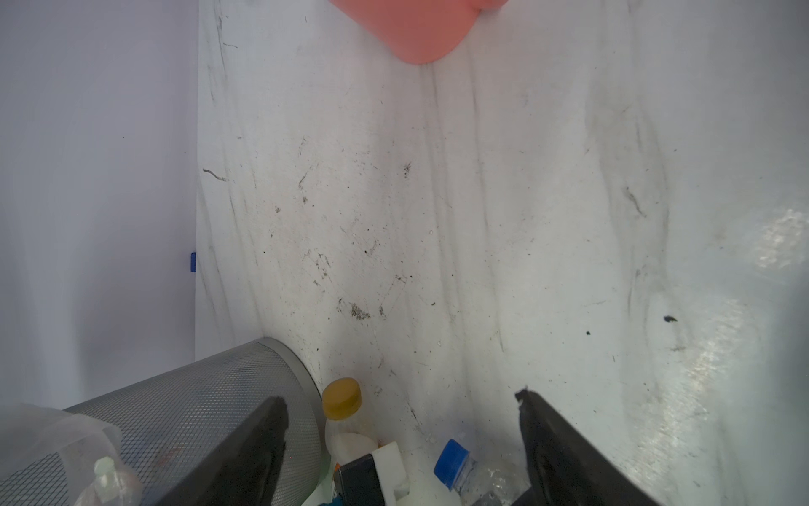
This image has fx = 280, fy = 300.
**Question:** Towing the pink watering can near [422, 28] and the yellow cap near [341, 394] away from the lens together, is the yellow cap near [341, 394] the trailing one?
**Answer:** no

**Question:** With y pointing up, when moving the mouse from the pink watering can near [422, 28] to the yellow cap near [341, 394], is the vertical offset negative or positive?
**Answer:** negative

**Question:** Towing the yellow cap near [341, 394] and the pink watering can near [422, 28] away from the lens together, is the yellow cap near [341, 394] the trailing one?
**Answer:** no

